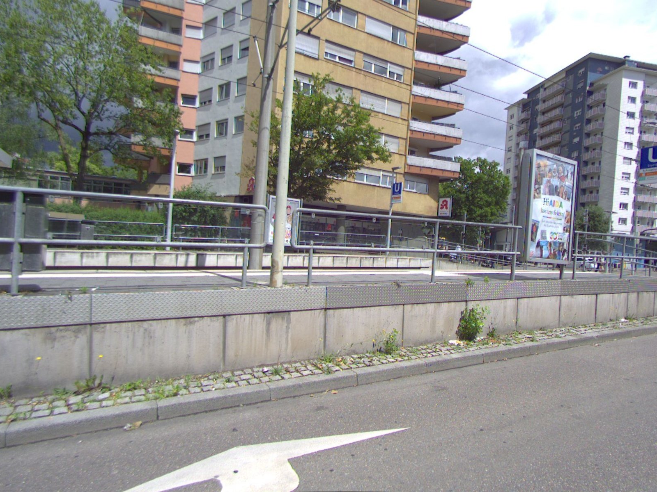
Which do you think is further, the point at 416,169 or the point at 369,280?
the point at 416,169

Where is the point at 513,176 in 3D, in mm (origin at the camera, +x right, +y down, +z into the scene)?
(3223, -1163, 6899)

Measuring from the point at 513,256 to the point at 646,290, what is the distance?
174 inches

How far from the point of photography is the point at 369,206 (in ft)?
107

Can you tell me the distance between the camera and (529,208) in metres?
6.85

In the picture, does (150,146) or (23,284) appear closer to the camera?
(23,284)

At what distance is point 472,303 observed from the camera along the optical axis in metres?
6.07

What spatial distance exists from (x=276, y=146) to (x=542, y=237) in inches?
203

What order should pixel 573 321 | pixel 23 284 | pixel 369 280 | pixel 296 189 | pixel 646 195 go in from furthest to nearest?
pixel 646 195 → pixel 296 189 → pixel 573 321 → pixel 369 280 → pixel 23 284

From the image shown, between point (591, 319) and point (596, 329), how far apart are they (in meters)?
0.78

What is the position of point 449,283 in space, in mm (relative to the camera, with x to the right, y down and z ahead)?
(1779, 523, 5844)

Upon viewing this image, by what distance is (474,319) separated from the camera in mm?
5897

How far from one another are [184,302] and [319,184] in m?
20.5

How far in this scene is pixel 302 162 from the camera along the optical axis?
23.3 m

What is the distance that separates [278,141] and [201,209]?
20.2m

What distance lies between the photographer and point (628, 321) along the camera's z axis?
25.3ft

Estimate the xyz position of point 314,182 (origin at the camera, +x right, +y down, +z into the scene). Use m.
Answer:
(-0.85, -3.78, 24.98)

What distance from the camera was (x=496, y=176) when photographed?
40.7m

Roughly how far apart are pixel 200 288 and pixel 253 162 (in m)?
6.39

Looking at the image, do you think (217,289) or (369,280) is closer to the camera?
(217,289)

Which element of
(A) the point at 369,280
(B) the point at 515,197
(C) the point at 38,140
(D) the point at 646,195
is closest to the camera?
(A) the point at 369,280

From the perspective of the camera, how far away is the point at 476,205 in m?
40.1

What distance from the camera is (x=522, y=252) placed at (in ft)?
22.1
